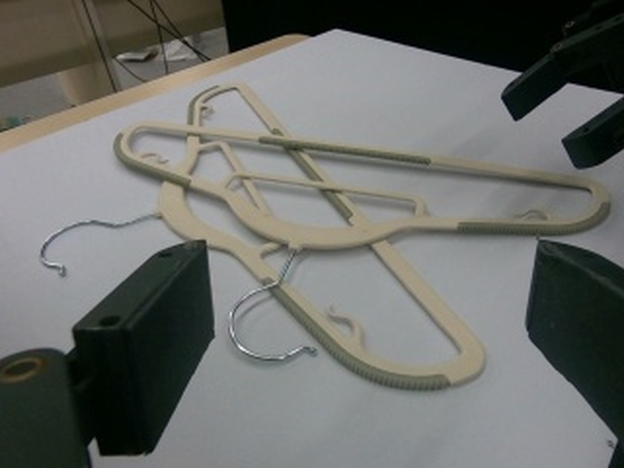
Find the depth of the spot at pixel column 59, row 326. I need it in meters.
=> Depth: 0.248m.
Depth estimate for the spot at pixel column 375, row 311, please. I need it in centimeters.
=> The camera is 24.6cm from the spot at pixel column 375, row 311.
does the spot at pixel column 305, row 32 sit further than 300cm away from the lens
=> no
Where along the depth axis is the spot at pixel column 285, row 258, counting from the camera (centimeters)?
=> The spot at pixel column 285, row 258 sits about 28.3cm away.
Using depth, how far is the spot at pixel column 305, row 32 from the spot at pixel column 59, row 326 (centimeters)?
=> I'd say 136.4cm.
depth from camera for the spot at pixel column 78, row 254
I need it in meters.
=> About 0.294m.
